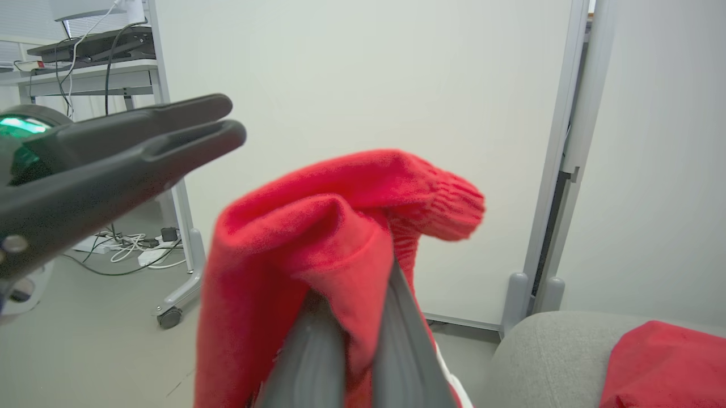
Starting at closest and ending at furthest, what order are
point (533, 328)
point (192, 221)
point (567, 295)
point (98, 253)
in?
point (533, 328), point (567, 295), point (192, 221), point (98, 253)

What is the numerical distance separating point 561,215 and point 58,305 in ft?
5.026

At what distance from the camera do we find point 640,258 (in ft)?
1.871

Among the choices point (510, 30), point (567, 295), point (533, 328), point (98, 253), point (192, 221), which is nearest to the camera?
point (533, 328)

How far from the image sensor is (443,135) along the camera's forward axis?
1.993 ft

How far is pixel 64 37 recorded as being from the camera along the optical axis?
1.025 m

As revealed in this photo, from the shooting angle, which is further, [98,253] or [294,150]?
[98,253]

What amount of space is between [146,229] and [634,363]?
6.422ft

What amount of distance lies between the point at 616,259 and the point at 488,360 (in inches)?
15.13

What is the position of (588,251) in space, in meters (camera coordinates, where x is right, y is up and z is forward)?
(0.507, -0.107, 0.598)

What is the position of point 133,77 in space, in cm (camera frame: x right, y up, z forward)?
(-74.1, 41.1, 88.0)

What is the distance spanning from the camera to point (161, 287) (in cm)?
100.2

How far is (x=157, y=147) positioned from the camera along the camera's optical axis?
98mm

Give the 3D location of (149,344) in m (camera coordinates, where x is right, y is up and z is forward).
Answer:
(-0.587, -0.396, 0.753)

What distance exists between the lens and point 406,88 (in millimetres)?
597

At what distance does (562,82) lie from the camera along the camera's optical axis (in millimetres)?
516

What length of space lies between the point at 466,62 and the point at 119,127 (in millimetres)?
595

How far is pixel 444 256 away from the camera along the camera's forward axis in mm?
697

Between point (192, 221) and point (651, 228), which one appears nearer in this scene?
point (651, 228)

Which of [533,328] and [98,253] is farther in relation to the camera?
[98,253]

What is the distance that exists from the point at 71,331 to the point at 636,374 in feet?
4.155

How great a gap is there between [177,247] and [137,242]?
20.8cm

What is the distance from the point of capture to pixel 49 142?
0.099m
